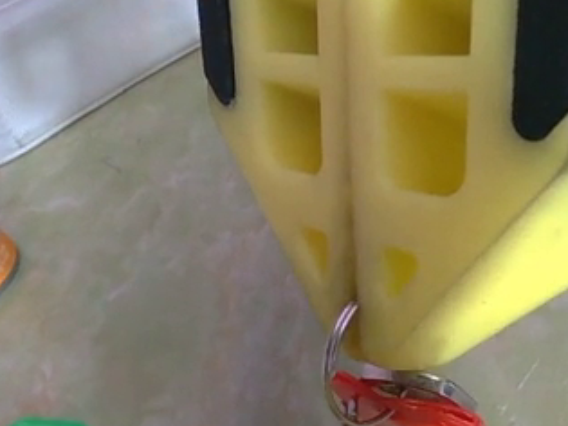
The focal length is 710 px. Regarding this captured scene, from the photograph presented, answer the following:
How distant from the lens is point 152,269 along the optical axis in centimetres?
38.0

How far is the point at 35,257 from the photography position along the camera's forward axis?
0.42 m

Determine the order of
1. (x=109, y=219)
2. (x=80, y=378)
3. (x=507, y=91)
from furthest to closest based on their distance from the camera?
(x=109, y=219) > (x=80, y=378) > (x=507, y=91)

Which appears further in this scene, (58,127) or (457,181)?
(58,127)

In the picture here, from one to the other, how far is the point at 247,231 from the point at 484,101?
31.4 cm

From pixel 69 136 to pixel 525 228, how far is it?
46.7cm

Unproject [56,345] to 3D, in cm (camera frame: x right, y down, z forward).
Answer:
(-11.5, 6.8, 36.8)

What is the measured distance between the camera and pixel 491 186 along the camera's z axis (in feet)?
0.21

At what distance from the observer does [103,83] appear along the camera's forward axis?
0.50 metres

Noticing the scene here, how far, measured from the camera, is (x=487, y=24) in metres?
0.06

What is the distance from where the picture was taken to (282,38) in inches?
3.30

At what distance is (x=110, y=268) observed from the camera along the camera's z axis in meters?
0.39

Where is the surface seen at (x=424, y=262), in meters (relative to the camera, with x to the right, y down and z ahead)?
(0.014, 0.005, 0.071)

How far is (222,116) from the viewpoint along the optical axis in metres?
0.09

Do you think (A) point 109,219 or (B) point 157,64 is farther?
(B) point 157,64

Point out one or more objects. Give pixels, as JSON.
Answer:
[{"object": "red-tagged key", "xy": [424, 425]}]

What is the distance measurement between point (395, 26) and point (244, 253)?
29.9cm

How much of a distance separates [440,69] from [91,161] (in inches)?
16.72
